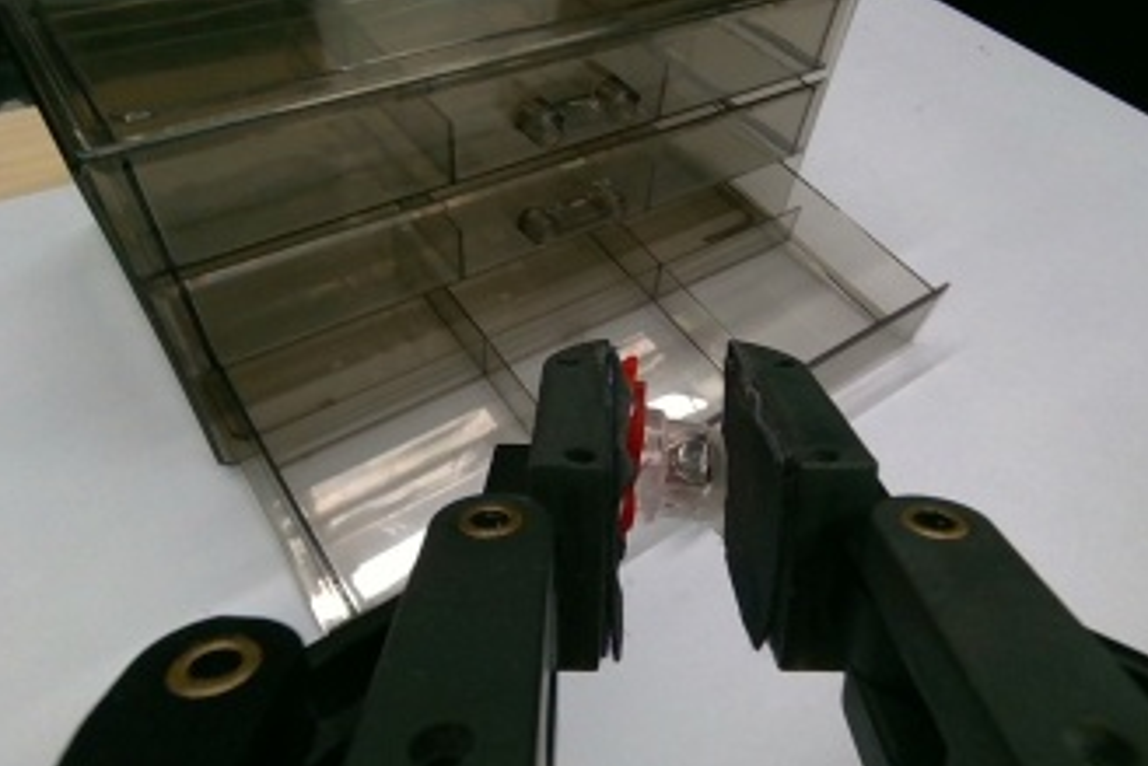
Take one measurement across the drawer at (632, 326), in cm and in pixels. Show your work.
Real size ~ 22.2 cm
Endpoints: (268, 500), (849, 223)
Size in the image = sqrt((849 - 268)**2 + (500 - 223)**2) = 644 px
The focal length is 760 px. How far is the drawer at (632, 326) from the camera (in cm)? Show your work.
Depth = focal length * real size / size in the image = 760 * 22.2 / 644 = 26.2 cm
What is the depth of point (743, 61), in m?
0.237
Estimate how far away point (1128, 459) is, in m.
0.265
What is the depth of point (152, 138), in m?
0.145
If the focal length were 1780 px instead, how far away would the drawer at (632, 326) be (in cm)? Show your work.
Depth = focal length * real size / size in the image = 1780 * 22.2 / 644 = 61.4 cm
